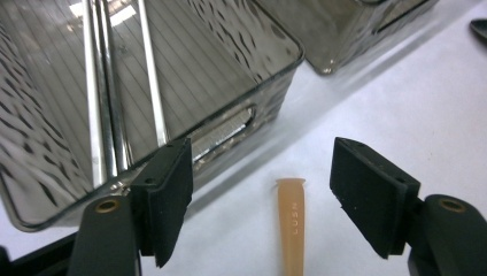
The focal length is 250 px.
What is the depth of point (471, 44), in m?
0.229
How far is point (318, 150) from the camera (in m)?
0.192
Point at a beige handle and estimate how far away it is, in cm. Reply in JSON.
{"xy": [291, 191], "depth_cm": 17.2}
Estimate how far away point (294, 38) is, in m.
0.133
